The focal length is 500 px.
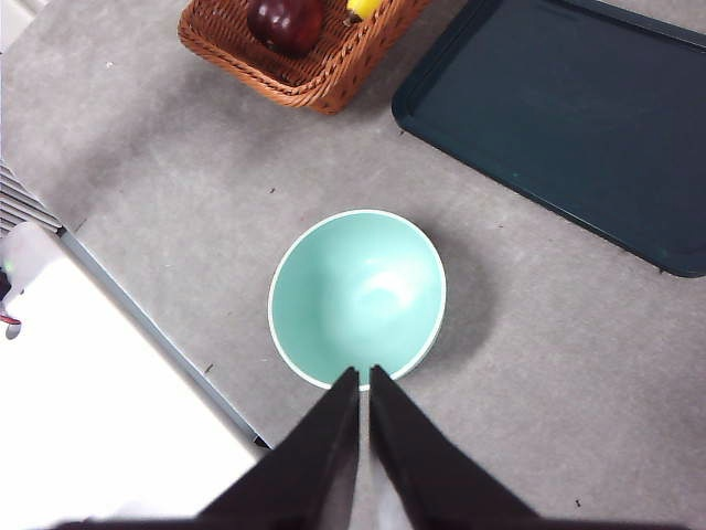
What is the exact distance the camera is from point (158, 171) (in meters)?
0.49

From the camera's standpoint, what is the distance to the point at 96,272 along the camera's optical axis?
47.5 cm

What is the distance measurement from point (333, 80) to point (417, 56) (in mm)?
99

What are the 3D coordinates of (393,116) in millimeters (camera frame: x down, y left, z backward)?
(-123, -26, -417)

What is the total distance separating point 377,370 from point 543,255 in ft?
0.84

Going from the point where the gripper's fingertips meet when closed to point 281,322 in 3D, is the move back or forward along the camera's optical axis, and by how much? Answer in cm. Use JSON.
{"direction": "forward", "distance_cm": 21.4}

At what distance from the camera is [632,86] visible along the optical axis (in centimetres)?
35.9

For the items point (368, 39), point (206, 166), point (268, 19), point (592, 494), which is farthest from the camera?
point (206, 166)

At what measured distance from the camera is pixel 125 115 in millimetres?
530

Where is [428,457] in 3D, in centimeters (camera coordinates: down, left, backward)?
(3.1, -1.1, -8.0)

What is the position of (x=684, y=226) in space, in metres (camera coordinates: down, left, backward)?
(-0.023, -0.204, -0.316)

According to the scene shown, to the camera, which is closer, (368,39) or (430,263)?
(430,263)

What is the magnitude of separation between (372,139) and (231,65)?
0.432ft

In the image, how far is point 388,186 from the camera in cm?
40.0

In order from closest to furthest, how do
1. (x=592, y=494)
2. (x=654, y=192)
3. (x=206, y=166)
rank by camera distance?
(x=592, y=494) → (x=654, y=192) → (x=206, y=166)

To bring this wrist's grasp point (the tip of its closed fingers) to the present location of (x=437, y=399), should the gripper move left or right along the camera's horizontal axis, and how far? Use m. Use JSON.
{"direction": "right", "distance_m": 0.049}

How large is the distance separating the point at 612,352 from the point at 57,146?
1.885 ft

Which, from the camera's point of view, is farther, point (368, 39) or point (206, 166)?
point (206, 166)

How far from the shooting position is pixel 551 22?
0.40 meters

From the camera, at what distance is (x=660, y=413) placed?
0.29 m

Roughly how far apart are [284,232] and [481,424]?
21.6 cm

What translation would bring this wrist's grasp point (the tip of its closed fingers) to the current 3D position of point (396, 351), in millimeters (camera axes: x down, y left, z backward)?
(31, -23, -217)

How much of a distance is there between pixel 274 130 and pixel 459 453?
0.42 meters

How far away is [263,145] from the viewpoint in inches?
17.95

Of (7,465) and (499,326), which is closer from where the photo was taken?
(499,326)

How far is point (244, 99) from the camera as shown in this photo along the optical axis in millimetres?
483

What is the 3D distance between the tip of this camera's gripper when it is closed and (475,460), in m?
0.22
